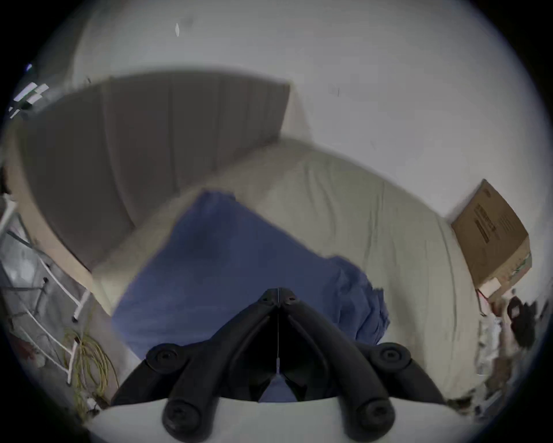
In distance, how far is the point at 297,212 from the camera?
44.1 cm

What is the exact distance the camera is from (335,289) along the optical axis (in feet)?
0.977

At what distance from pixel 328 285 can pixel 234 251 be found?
0.652 feet

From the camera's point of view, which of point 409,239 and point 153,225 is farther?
point 409,239

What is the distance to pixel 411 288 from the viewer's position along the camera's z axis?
0.338 meters

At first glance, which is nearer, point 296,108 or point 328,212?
point 328,212

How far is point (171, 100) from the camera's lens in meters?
0.231

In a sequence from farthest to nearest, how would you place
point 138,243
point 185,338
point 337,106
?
point 337,106 → point 138,243 → point 185,338

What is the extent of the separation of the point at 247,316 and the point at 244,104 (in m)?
0.609

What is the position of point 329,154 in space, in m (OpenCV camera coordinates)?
(0.310, -0.401, 0.881)

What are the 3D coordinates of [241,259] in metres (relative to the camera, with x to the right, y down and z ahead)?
(-0.068, 0.071, 0.304)

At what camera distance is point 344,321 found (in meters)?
0.255

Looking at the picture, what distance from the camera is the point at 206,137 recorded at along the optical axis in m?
0.400

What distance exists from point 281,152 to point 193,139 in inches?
17.96

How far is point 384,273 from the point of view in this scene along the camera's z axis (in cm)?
35.8

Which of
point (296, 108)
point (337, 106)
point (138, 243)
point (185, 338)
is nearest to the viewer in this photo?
point (185, 338)

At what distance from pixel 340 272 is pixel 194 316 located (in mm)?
293

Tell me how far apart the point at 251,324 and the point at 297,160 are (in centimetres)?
71.4

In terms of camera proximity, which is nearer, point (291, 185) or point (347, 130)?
point (291, 185)

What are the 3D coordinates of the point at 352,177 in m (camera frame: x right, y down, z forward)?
(0.361, -0.213, 0.715)

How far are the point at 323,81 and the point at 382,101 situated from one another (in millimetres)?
356

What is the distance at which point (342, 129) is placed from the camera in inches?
33.06

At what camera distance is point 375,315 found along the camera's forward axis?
272mm
